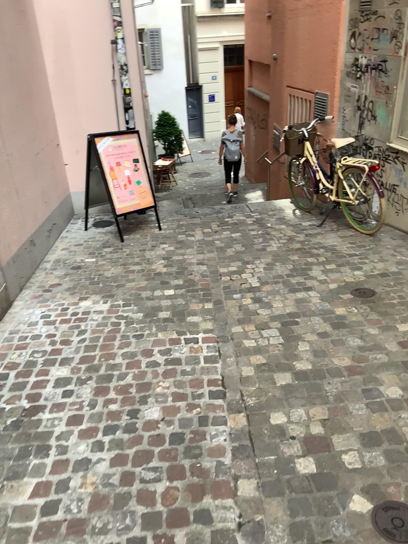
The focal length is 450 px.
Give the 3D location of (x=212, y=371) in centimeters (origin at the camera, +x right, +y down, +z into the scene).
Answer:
(5, 61, 262)

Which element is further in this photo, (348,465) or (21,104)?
(21,104)

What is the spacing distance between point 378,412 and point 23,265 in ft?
9.64

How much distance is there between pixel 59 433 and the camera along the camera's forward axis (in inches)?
85.9

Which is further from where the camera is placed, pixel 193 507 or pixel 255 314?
pixel 255 314

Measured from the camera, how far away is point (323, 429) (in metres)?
2.10

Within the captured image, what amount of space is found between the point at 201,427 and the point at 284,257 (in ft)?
7.66

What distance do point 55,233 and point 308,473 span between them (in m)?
3.82

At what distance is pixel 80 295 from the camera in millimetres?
3635

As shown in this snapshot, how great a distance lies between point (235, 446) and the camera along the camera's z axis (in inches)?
80.7

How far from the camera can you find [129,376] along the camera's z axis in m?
2.61

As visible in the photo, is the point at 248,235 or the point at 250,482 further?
the point at 248,235

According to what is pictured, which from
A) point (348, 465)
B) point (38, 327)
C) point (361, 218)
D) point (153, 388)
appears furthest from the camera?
point (361, 218)

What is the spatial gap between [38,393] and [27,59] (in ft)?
11.8

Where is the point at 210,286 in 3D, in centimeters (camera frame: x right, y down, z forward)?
(6, 17, 370)

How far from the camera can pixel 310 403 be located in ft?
7.48

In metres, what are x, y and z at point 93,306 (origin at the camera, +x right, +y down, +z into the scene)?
(-0.84, 0.30, 3.45)

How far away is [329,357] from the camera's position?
2.65 m

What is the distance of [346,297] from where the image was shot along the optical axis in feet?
10.9

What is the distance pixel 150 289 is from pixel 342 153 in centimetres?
246

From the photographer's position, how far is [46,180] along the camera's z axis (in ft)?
15.5

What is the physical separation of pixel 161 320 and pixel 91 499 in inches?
59.2

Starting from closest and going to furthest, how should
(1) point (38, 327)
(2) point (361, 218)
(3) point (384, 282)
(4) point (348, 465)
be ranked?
1. (4) point (348, 465)
2. (1) point (38, 327)
3. (3) point (384, 282)
4. (2) point (361, 218)
